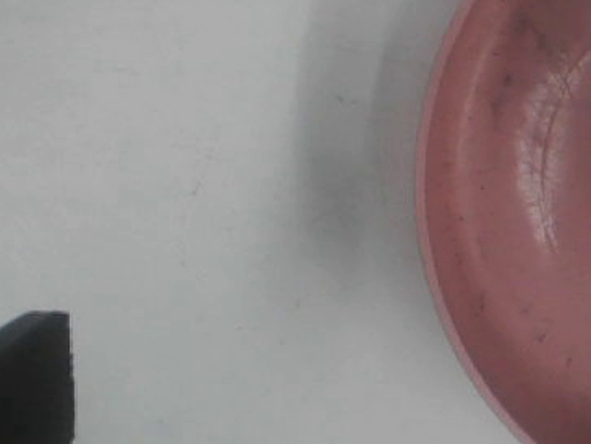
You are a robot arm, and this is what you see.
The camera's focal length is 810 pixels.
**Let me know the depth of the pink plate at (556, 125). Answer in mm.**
The depth is 250 mm.

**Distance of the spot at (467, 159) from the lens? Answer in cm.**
It's 25.0 cm away.

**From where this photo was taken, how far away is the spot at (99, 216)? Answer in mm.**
Estimated at 255 mm.

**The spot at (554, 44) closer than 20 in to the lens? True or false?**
true

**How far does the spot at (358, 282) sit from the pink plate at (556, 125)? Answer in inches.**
My estimate is 3.2 in.

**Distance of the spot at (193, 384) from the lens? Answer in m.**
Around 0.262 m.

